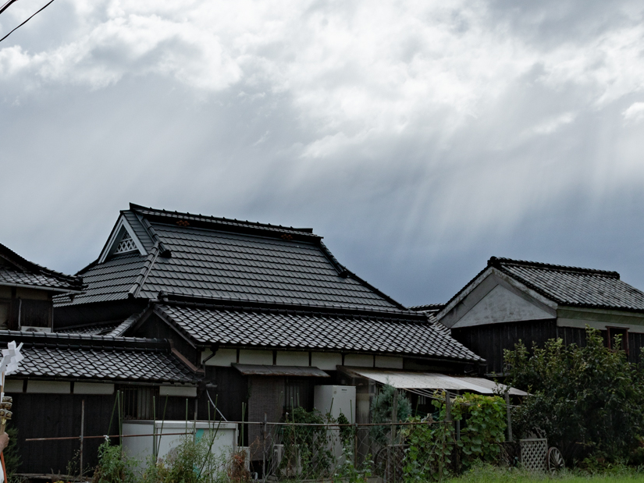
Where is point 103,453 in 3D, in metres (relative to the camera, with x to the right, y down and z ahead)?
(-2.90, 2.83, 11.22)

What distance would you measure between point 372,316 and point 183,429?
9910 mm

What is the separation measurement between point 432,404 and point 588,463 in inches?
137

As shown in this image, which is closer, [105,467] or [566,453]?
[105,467]

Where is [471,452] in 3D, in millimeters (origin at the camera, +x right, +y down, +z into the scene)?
(2676, 3875, 16551)

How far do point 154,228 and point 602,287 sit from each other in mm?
13818

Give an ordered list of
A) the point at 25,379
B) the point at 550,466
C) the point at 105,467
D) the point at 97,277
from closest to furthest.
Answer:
the point at 105,467
the point at 25,379
the point at 550,466
the point at 97,277

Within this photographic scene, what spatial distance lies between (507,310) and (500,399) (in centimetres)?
845

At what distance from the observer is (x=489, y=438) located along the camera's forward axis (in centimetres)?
1700

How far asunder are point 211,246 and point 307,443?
977 cm

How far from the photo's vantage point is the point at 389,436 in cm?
1567

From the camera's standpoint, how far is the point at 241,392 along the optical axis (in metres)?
19.1

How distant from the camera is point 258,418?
63.5ft

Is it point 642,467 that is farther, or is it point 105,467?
point 642,467

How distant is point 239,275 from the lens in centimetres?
2394

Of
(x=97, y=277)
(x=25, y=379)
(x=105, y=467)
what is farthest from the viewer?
(x=97, y=277)

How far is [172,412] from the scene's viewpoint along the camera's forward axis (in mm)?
17721

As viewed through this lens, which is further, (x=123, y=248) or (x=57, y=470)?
(x=123, y=248)

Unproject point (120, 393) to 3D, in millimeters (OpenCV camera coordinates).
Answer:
(-3931, 2985, 16580)

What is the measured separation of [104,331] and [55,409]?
5784 millimetres

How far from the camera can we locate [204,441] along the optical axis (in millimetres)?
13403

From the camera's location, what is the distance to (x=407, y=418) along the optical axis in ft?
61.5

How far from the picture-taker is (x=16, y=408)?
48.2 ft
